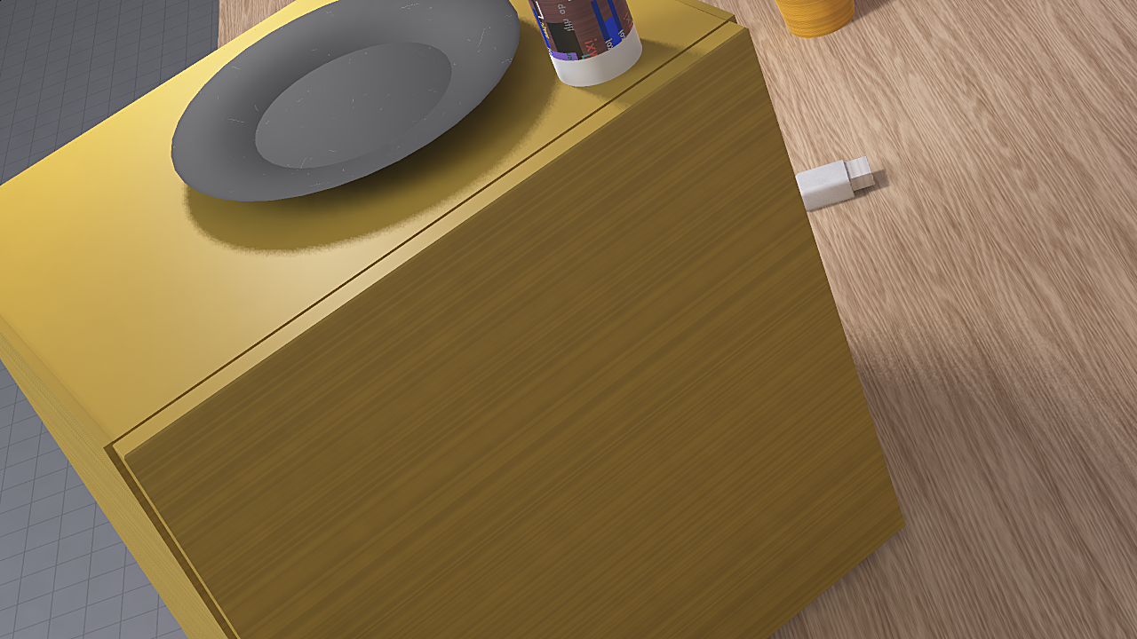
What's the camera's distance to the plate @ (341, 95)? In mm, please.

Roughly 978 millimetres.

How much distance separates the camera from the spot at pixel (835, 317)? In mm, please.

1013 millimetres or so.

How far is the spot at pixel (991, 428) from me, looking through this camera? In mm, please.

Approximately 1152 millimetres.

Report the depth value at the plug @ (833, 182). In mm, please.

Approximately 1362 millimetres.

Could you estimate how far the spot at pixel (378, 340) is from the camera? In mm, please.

855 millimetres.

